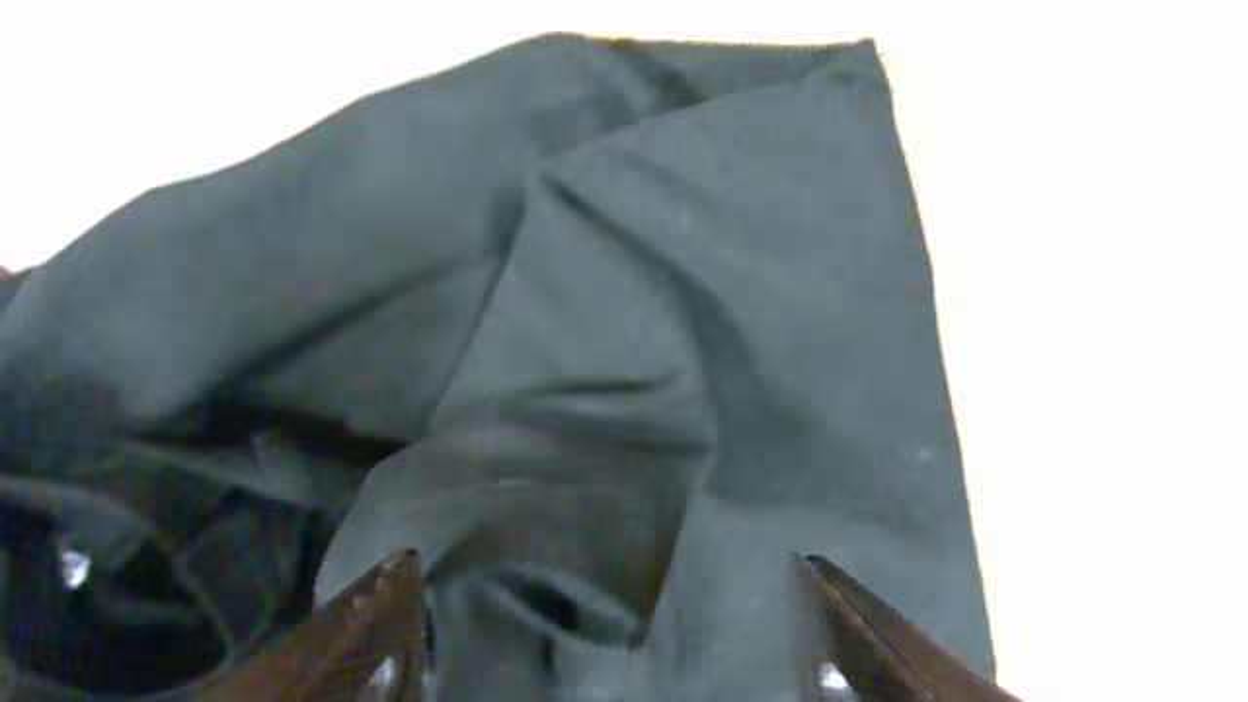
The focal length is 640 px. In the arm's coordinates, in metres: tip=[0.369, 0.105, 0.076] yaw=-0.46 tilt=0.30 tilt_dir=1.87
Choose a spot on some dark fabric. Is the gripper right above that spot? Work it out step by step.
Dark fabric: at (548, 295)
Where the gripper would land: (679, 421)
Error right in the picture ≈ -0.036 m
Error up in the picture ≈ 0.032 m
Picture right, in the arm's axes = (cos(yaw), sin(yaw)) = (cos(-0.46), sin(-0.46)) = (0.896, -0.444)
Picture up, in the arm's axes = (-sin(yaw), cos(yaw)) = (0.444, 0.896)
Move = error right · picture right + error up · picture up = -0.036 · (0.896, -0.444) + 0.032 · (0.444, 0.896) = (-0.018, 0.045) m
Target = tip + move = (0.369, 0.105) + (-0.018, 0.045) = (0.351, 0.150) m
Length of the move = √((-0.018)² + 0.045²) = 0.048 m
Lined up (within 0.02 m)? 0.048 ≥ 0.02, so no
